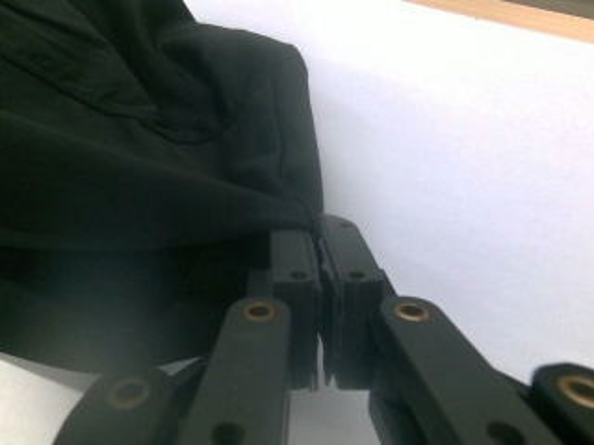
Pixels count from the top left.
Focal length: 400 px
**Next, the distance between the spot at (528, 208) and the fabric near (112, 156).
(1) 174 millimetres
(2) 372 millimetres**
1

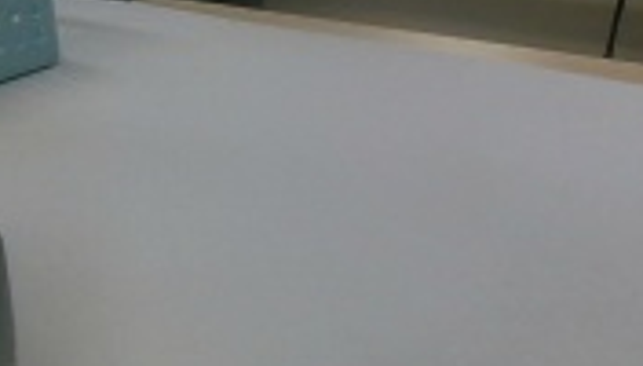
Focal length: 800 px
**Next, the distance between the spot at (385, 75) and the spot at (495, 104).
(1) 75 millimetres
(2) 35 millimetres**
1

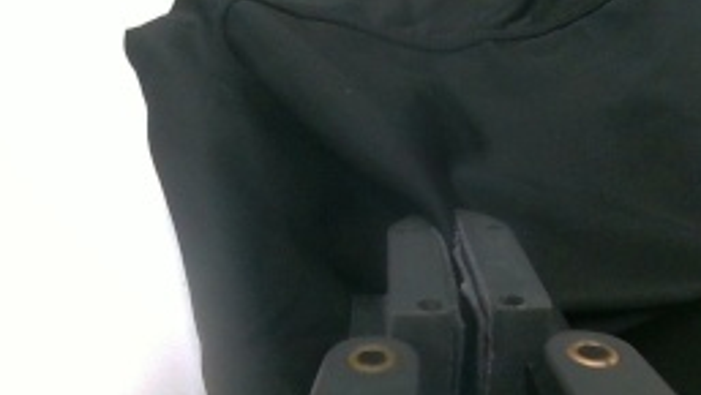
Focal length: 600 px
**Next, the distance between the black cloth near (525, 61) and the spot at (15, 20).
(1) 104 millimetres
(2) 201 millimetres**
2

